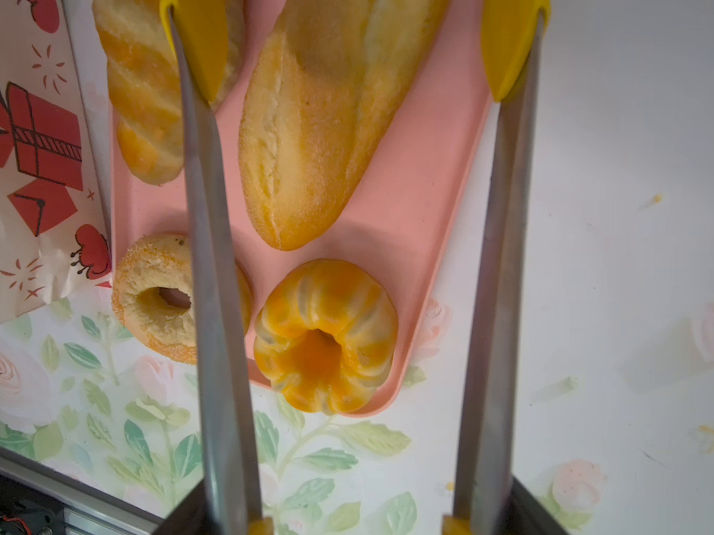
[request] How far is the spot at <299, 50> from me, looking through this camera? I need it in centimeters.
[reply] 16.1 cm
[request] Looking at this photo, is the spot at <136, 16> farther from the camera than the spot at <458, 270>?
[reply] no
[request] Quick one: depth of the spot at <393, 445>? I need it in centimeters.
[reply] 27.0 cm
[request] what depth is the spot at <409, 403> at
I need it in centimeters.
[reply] 25.8 cm
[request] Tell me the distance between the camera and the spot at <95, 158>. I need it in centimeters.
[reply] 24.4 cm
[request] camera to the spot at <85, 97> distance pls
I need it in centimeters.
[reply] 23.4 cm
